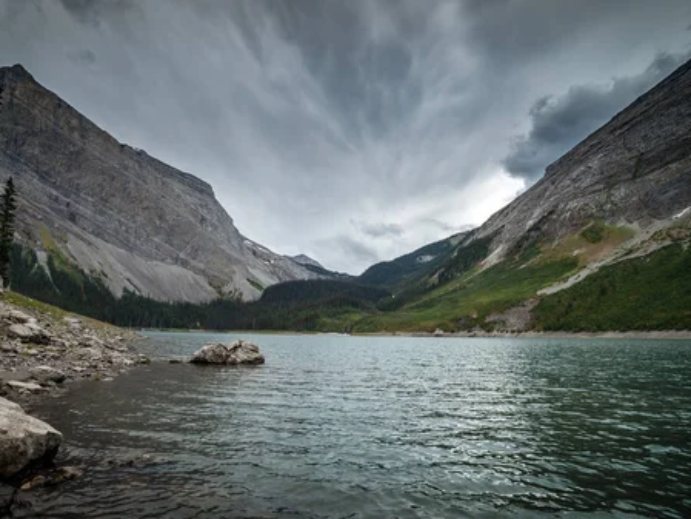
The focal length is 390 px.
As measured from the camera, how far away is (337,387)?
35.5 meters

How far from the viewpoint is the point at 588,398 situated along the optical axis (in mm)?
30255

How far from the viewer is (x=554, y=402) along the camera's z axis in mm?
28703

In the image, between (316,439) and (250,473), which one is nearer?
(250,473)

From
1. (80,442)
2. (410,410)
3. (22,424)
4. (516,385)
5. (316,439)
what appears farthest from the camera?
(516,385)

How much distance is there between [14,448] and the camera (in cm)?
1086

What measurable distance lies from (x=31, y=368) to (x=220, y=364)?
2619cm

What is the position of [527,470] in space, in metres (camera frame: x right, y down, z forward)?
(6.44, 7.62, 15.06)

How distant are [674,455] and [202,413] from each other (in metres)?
21.8

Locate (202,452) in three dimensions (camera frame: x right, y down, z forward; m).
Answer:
(-5.81, 7.75, 15.31)

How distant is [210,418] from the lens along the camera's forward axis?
21.3 m

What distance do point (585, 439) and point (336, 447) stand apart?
11.4 metres

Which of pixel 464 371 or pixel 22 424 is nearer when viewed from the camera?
pixel 22 424

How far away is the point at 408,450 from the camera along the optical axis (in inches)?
677

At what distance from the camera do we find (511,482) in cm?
1381

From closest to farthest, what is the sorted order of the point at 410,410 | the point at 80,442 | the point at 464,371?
the point at 80,442 → the point at 410,410 → the point at 464,371

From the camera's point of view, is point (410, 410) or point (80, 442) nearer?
point (80, 442)

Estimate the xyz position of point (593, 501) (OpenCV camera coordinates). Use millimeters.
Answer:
(7090, 7031, 12336)

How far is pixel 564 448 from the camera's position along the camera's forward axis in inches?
703

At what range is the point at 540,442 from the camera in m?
18.8

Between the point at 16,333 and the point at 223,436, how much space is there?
3141 centimetres

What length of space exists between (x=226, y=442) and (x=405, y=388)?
70.5 ft

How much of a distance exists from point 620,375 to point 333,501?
42.8 meters
